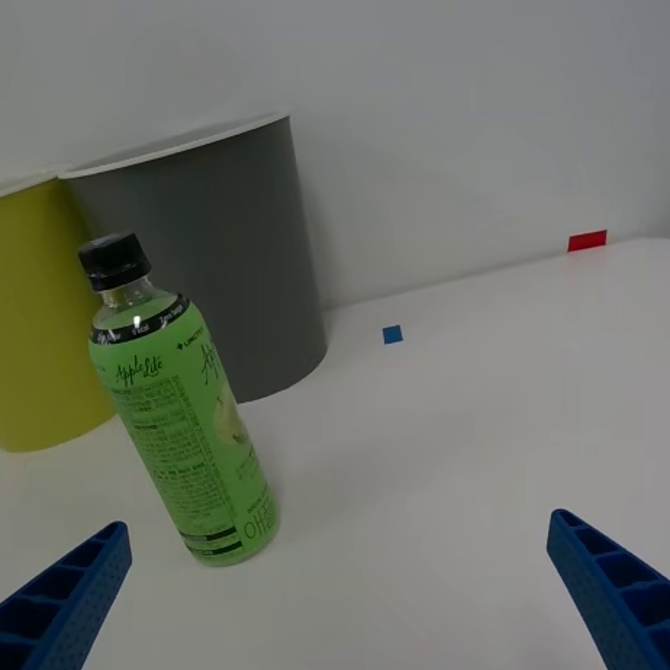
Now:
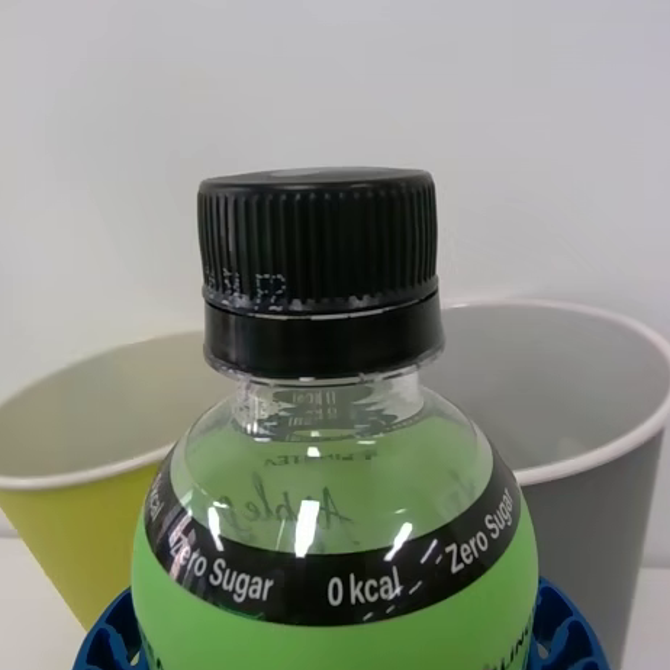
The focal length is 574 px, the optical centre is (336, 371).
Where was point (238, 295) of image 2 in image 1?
moved
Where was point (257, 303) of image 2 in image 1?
moved
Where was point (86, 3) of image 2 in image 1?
out of view
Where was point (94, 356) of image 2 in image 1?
out of view
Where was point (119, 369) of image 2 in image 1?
out of view
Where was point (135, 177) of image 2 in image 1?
out of view
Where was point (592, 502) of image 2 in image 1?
[246, 182]
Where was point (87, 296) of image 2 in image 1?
out of view
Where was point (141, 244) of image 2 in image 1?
out of view
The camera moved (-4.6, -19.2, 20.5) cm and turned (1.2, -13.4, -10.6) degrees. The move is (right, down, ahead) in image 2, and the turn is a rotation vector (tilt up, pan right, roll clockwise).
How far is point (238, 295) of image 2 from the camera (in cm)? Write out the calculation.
Match in image 1: it moved, so can't triangulate
Depth ≈ 7.9 cm
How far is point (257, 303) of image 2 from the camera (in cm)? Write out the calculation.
Match in image 1: it moved, so can't triangulate
Depth ≈ 7.8 cm
